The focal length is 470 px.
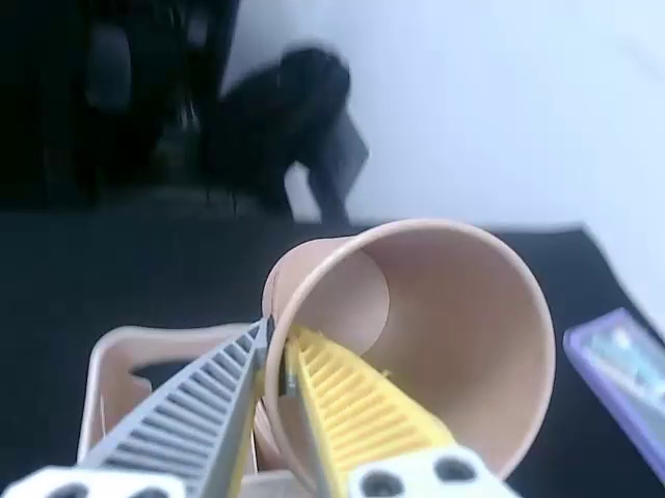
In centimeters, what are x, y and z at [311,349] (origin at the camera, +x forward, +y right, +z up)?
(11.6, -0.2, -2.6)

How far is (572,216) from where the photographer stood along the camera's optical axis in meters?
0.637

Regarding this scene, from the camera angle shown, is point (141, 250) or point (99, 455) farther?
point (141, 250)

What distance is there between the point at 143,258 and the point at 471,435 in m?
0.378

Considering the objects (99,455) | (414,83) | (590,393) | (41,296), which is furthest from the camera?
(414,83)

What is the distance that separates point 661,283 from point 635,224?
0.075 metres

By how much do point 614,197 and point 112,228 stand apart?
583mm

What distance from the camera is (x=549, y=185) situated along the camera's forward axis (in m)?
0.658

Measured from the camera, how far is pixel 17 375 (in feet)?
1.154

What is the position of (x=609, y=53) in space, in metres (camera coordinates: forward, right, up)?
(0.565, 0.345, 0.227)

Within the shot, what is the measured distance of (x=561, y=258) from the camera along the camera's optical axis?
60.7cm

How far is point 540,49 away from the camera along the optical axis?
64.0 cm

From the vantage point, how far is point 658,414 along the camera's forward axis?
0.443 m

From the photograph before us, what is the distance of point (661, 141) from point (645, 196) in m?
0.065

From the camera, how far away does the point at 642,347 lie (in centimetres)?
50.3

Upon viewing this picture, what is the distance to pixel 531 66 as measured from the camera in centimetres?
65.4

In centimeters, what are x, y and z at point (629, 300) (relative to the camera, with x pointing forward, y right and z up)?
(58.4, 38.0, -7.1)

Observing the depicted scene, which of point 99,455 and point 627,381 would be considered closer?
point 99,455

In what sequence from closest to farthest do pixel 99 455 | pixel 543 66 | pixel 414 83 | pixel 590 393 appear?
1. pixel 99 455
2. pixel 590 393
3. pixel 543 66
4. pixel 414 83

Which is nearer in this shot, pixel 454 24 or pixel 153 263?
pixel 153 263

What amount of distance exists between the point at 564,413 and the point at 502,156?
1.260ft

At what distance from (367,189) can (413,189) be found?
0.139 m

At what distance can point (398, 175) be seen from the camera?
36.01 inches
